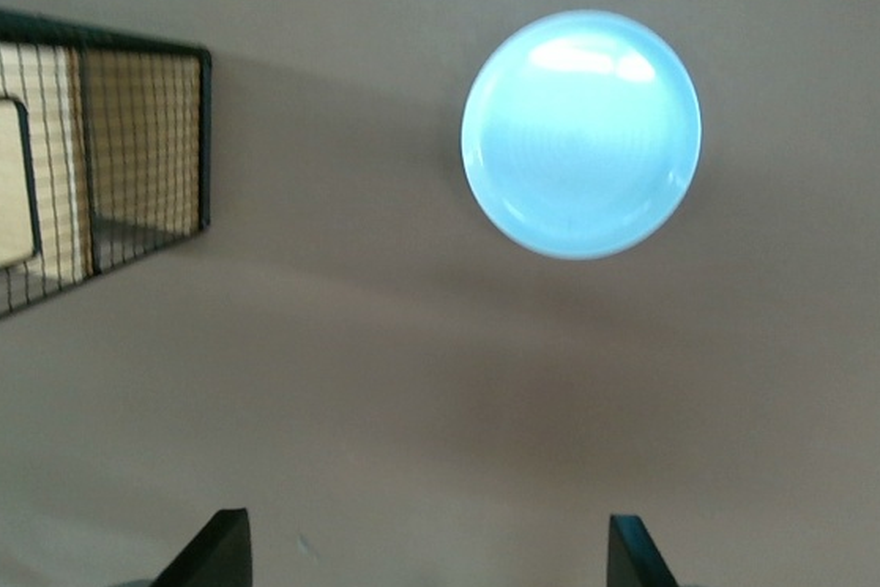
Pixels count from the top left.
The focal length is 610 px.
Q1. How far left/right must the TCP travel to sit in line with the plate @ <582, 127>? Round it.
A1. right 0.10 m

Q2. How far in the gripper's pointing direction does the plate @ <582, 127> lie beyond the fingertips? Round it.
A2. 0.34 m

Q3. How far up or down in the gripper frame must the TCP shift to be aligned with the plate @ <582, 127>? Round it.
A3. up 0.16 m

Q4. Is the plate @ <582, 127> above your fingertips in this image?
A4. yes

